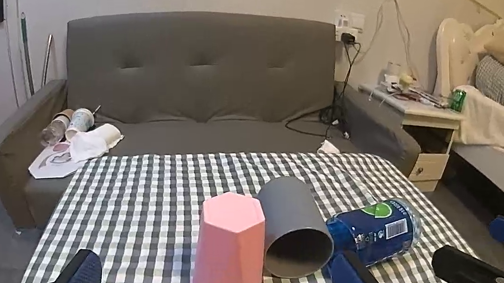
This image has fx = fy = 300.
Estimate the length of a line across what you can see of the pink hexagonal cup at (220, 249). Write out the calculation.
Actual span ~ 5.7 cm
Endpoints: (196, 247), (263, 254)
Span in pixels = sqrt((263 - 196)**2 + (254 - 247)**2) = 67 px
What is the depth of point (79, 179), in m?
0.437
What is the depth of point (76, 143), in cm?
93.0
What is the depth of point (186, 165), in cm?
48.8
